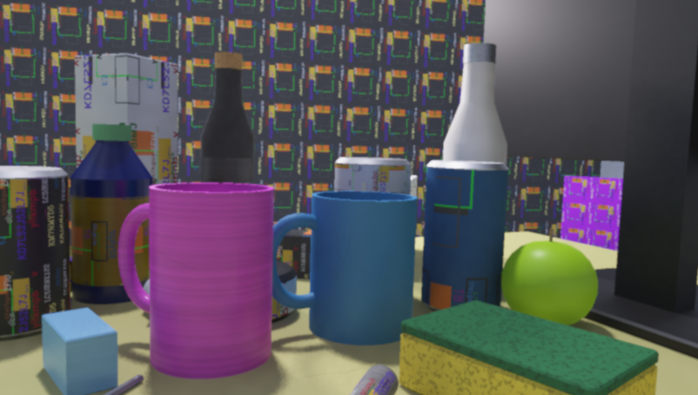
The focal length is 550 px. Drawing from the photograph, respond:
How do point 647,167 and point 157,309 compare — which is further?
point 647,167

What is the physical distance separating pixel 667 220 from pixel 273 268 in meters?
0.31

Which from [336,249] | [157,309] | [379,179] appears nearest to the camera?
[157,309]

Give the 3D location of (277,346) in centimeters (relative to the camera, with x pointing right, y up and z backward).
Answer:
(-4.7, -9.8, -35.8)

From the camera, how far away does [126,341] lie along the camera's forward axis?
14.18 inches

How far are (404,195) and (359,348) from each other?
11.8cm

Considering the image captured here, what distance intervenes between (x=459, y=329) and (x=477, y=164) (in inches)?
6.54

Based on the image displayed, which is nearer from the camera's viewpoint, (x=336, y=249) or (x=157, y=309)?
(x=157, y=309)

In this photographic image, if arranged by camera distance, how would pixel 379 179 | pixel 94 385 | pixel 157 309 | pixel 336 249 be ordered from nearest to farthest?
pixel 94 385, pixel 157 309, pixel 336 249, pixel 379 179

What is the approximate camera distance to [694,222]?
0.42 metres

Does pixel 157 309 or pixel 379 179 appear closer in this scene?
pixel 157 309

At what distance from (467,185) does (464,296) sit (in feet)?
0.28

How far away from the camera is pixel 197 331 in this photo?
0.996 ft

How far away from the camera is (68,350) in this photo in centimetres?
27.5

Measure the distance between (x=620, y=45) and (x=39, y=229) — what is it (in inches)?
19.53

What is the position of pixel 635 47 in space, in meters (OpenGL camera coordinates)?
(0.239, 0.125, -0.451)

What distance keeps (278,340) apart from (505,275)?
17.7cm

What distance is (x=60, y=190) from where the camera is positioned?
374 mm

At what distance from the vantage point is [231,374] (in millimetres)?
311

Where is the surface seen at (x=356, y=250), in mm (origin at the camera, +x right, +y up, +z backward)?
(5, -35, -359)

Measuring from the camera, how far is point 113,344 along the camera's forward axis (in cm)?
28.9

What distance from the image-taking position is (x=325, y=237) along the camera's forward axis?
36.8cm

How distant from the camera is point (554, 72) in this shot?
1.855 feet
